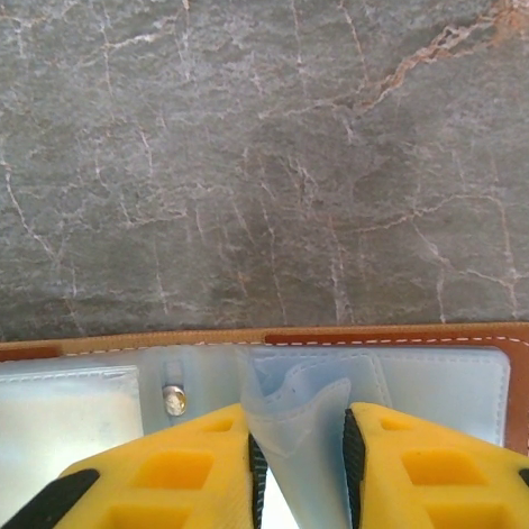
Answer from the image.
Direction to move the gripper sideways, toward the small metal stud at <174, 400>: left.
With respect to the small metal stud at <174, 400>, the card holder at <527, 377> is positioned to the right in the frame.
